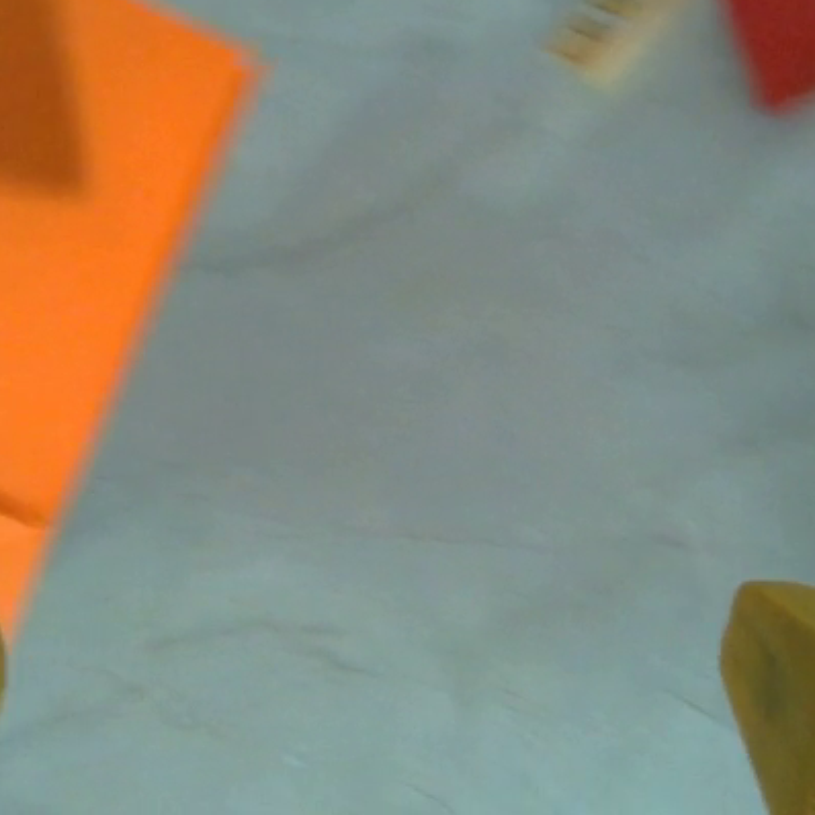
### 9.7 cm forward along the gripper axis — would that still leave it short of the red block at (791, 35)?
yes

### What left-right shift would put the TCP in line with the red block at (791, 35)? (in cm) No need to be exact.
right by 15

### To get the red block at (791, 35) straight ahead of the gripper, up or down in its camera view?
up

